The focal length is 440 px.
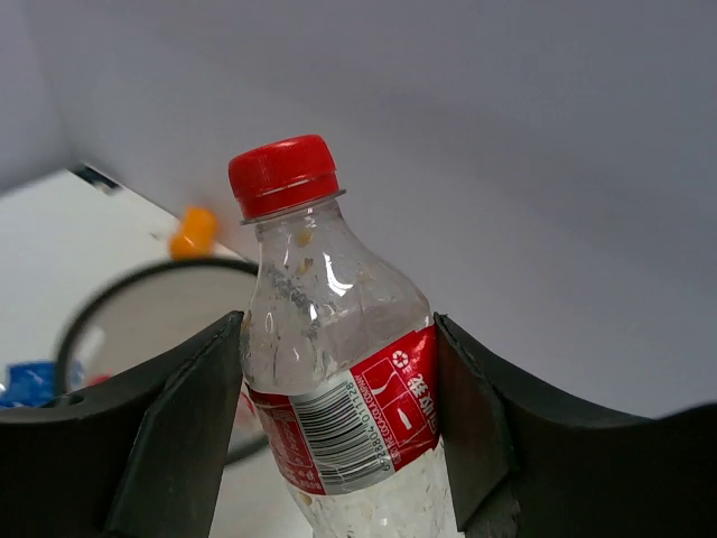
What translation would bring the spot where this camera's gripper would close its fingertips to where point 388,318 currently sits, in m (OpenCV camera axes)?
(0.014, -0.005, -0.027)

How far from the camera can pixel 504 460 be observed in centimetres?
7.7

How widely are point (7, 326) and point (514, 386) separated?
71.3 cm

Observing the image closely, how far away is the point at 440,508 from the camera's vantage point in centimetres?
13.6

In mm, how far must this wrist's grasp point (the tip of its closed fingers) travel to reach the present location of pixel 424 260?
409

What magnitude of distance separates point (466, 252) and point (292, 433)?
1.386 ft

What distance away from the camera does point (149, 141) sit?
71.1 cm

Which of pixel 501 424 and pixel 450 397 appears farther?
pixel 450 397

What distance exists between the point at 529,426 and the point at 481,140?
0.407 metres

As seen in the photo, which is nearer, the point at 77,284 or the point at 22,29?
the point at 77,284

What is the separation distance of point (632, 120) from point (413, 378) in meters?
0.352

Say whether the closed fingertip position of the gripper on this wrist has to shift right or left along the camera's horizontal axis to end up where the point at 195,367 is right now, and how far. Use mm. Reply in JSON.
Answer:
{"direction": "left", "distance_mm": 30}

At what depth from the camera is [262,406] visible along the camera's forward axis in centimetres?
12.2

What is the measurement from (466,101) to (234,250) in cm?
47.3

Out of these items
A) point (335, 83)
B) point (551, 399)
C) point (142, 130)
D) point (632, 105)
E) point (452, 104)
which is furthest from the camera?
point (142, 130)

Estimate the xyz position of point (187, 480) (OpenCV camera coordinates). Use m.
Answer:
(-0.037, 0.044, 0.094)

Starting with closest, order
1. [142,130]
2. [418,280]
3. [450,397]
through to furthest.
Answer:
[450,397]
[418,280]
[142,130]

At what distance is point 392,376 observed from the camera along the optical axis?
11.6 centimetres

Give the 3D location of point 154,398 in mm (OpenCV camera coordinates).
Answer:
(-38, 22, 80)

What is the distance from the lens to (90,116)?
0.761 meters

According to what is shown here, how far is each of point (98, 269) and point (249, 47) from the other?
0.415 metres

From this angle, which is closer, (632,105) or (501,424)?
(501,424)

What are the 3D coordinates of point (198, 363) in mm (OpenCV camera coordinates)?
(-36, 20, 100)

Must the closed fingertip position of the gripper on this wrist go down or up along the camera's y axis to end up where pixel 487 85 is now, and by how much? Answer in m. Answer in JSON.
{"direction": "up", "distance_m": 0.191}

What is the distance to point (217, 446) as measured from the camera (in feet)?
0.377

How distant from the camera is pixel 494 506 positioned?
0.274 feet

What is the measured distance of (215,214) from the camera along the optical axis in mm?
722
